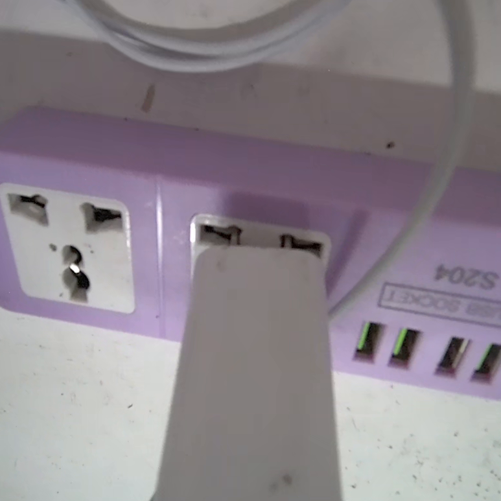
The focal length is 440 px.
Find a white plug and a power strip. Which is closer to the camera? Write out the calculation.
White plug: at (267, 497), depth ≈ 6.2 cm
Power strip: at (94, 203), depth ≈ 10.6 cm
Compare the depths: 6.2 < 10.6
Closer to the camera: white plug
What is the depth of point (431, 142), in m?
0.12
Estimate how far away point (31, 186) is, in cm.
10.7
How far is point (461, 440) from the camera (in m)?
0.17
